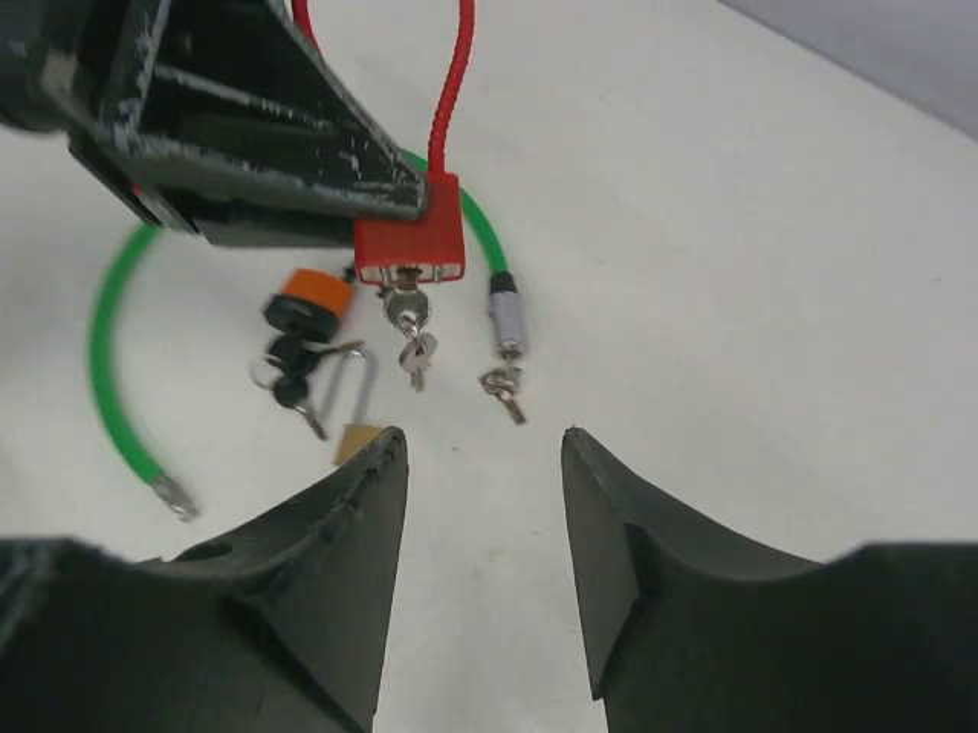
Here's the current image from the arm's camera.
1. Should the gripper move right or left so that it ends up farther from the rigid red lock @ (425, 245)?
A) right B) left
A)
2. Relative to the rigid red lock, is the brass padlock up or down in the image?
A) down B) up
A)
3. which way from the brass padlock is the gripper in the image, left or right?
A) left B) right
B)
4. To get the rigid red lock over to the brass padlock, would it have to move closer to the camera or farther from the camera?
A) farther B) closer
A)
